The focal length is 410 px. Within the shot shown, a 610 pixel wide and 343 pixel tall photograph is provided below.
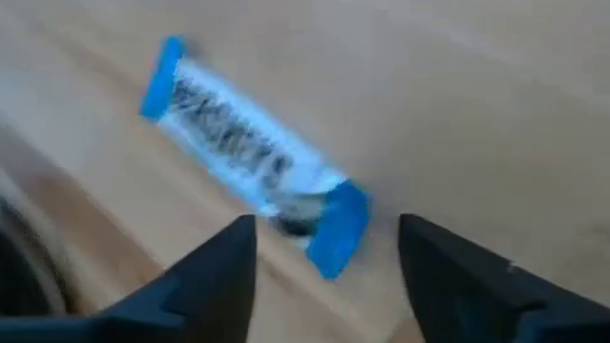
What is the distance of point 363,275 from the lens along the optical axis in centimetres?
12.7

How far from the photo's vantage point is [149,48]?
0.503ft

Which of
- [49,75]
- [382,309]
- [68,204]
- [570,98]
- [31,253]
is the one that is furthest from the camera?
[31,253]

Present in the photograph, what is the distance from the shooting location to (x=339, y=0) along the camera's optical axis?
108 millimetres

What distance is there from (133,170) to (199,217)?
0.137ft

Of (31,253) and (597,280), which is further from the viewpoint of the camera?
(31,253)

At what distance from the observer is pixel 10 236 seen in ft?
0.864

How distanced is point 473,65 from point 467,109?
0.010 meters

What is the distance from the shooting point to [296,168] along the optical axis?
0.125 m

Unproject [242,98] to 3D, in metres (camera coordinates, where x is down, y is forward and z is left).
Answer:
(-0.024, 0.134, 0.021)

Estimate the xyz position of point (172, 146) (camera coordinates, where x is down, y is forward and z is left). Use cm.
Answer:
(-1.0, 16.1, 5.2)

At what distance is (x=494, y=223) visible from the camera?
0.102m

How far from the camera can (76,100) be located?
190 mm

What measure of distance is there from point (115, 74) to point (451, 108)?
0.136 meters

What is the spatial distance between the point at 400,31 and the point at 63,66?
0.537 feet

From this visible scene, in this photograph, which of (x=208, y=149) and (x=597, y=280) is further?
(x=208, y=149)

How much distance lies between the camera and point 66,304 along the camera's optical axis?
0.253 m

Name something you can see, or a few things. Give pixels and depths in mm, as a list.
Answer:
- candy [251, 161]: 132 mm
